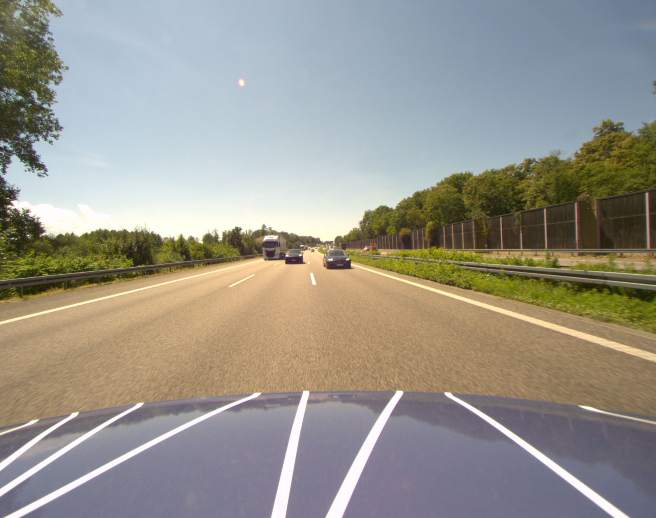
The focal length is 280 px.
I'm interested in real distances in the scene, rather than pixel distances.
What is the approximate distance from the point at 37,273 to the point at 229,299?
1015 centimetres

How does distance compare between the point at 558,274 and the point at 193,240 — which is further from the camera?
the point at 193,240

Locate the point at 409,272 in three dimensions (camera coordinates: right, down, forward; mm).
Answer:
(4284, 705, 15363)

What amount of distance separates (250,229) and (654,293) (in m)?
67.1

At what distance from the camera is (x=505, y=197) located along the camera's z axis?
62.9 m

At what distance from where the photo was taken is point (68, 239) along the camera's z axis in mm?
16433

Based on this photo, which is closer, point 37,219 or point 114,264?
point 114,264

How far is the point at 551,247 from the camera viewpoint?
105ft

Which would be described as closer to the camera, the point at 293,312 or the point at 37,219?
the point at 293,312

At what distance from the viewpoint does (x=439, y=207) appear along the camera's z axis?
195 feet

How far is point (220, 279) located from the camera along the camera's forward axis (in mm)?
15706

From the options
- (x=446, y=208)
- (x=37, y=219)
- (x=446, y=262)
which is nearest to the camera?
(x=446, y=262)

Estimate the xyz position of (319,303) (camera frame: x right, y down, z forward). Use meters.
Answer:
(-0.30, 1.35, 8.53)

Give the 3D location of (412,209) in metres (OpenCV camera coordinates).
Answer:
(21.90, -13.14, 74.72)

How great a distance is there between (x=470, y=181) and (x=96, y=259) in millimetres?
79837

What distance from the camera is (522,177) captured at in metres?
72.4

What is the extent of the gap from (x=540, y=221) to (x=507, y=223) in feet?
19.4

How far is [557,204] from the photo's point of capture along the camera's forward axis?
101 feet

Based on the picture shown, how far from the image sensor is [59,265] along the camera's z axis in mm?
12762

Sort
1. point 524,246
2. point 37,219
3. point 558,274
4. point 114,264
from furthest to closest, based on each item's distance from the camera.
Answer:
point 524,246, point 37,219, point 114,264, point 558,274

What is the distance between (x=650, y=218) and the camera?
24061 mm

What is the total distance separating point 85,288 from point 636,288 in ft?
64.1

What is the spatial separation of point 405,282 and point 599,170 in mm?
31196
